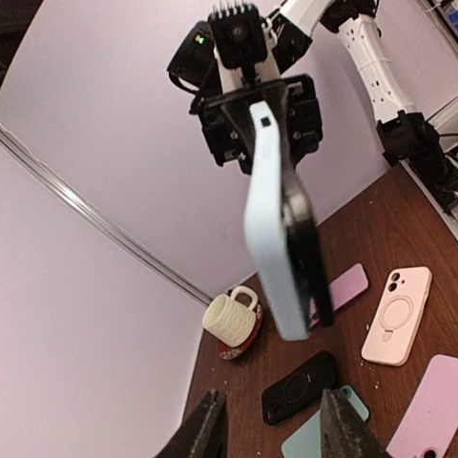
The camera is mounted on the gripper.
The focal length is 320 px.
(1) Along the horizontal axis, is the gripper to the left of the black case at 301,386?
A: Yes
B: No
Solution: A
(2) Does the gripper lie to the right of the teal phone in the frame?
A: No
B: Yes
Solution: A
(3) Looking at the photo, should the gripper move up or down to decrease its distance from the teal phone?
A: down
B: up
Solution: A
